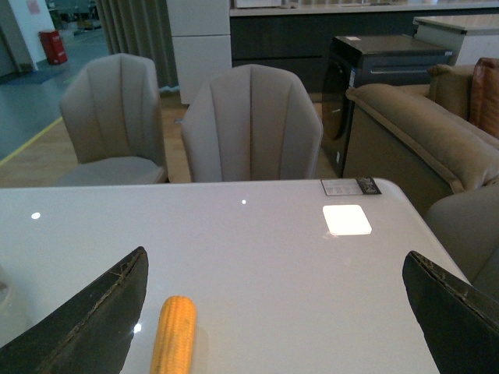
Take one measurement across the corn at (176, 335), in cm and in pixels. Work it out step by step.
Physical size ~ 4.9 cm
Edge pixels: (156, 333), (194, 338)
Size in pixels = sqrt((194 - 156)**2 + (338 - 333)**2) = 38 px
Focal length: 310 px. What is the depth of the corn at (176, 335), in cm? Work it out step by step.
Depth = focal length * physical size / size in pixels = 310 * 4.9 / 38 = 40.0 cm
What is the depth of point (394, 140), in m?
1.37
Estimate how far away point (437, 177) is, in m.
1.10
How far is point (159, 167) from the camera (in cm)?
146.8
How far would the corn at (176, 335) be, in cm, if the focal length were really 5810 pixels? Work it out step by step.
Depth = focal length * physical size / size in pixels = 5810 * 4.9 / 38 = 749.2 cm
